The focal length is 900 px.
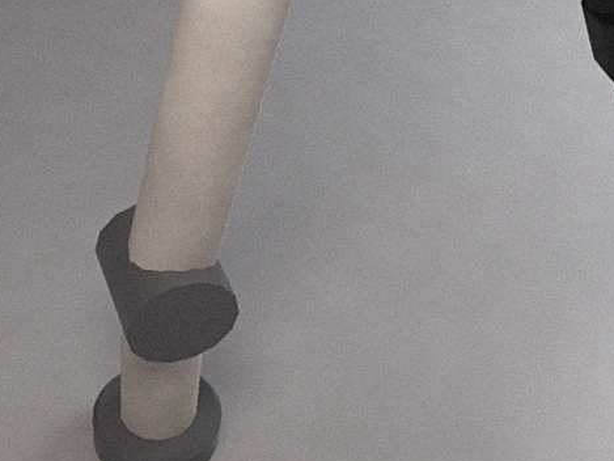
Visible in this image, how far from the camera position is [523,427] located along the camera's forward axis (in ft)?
2.615

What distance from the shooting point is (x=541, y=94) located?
4.045ft

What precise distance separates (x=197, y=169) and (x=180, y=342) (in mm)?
136

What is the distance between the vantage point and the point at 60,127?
101.8 cm

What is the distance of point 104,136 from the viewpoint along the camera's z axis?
3.339 ft

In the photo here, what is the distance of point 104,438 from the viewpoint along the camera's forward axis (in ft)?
2.273

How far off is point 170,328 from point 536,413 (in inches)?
15.16

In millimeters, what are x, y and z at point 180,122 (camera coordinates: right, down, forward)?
(-71, -61, 513)

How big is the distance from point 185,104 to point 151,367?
0.710 feet

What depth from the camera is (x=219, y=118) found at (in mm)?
507

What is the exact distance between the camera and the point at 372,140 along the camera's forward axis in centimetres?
109.0

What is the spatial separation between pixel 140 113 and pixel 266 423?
450 millimetres

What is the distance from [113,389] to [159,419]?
0.065m

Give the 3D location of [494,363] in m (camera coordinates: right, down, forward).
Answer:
(0.179, 0.127, 0.850)

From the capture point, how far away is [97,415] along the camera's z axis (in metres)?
0.705

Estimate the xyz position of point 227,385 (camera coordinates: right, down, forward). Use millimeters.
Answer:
(-69, 135, 787)

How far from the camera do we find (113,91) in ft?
3.557
